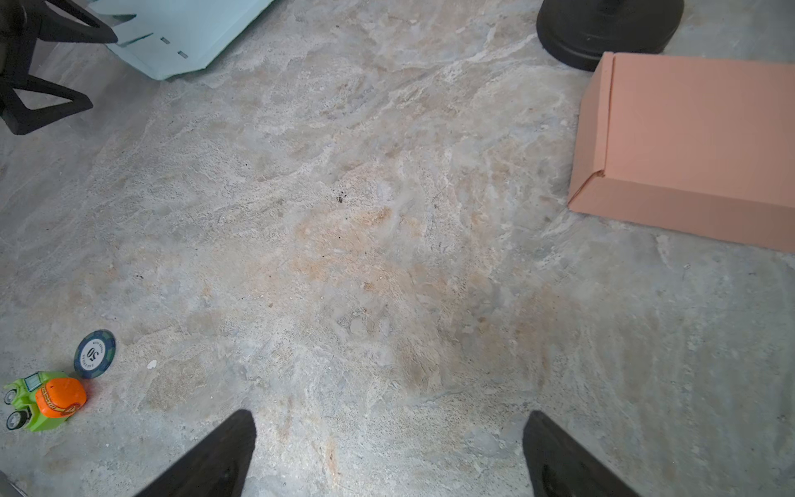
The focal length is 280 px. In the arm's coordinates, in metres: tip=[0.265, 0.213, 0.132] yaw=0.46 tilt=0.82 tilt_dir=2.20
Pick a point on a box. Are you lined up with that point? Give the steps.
Box: pixel (685, 147)
Spot straight below the gripper: (409, 397)
Offset right in the picture ≈ 0.194 m
Offset up in the picture ≈ 0.146 m
Picture right, in the arm's axes = (cos(yaw), sin(yaw)) = (cos(0.46), sin(0.46)) = (0.896, 0.444)
Picture up, in the arm's axes = (-sin(yaw), cos(yaw)) = (-0.444, 0.896)
Move = offset right * picture right + offset up * picture up = 0.194 * (0.896, 0.444) + 0.146 * (-0.444, 0.896) = (0.109, 0.217) m
Goal = tip + move = (0.265, 0.213) + (0.109, 0.217) = (0.374, 0.430) m
Length of the move = sqrt(0.109^2 + 0.217^2) = 0.243 m
Lined up (within 0.02 m)? 0.243 >= 0.02, so no
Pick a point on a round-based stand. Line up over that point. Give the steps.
Round-based stand: pixel (584, 28)
Spot straight below the gripper: (409, 397)
Offset right in the picture ≈ 0.171 m
Offset up in the picture ≈ 0.287 m
Picture right, in the arm's axes = (cos(yaw), sin(yaw)) = (cos(0.46), sin(0.46)) = (0.896, 0.444)
Picture up, in the arm's axes = (-sin(yaw), cos(yaw)) = (-0.444, 0.896)
Move = offset right * picture right + offset up * picture up = 0.171 * (0.896, 0.444) + 0.287 * (-0.444, 0.896) = (0.026, 0.333) m
Goal = tip + move = (0.265, 0.213) + (0.026, 0.333) = (0.291, 0.546) m
Length of the move = sqrt(0.026^2 + 0.333^2) = 0.334 m
Lined up before the move (within 0.02 m)? 0.334 >= 0.02, so no
